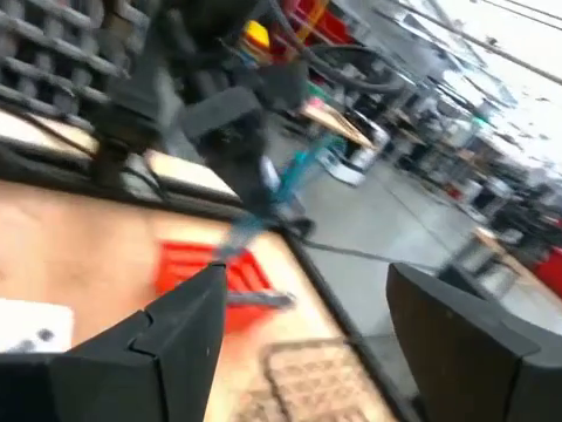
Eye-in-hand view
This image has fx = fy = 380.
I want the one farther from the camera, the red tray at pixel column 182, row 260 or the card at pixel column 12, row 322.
the red tray
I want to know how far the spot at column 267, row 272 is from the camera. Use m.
0.654 m
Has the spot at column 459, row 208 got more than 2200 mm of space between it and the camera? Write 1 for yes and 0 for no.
1
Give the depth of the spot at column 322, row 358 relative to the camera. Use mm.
559 mm
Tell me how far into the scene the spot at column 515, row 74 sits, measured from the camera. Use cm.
484.2 cm
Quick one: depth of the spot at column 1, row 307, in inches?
12.8 in
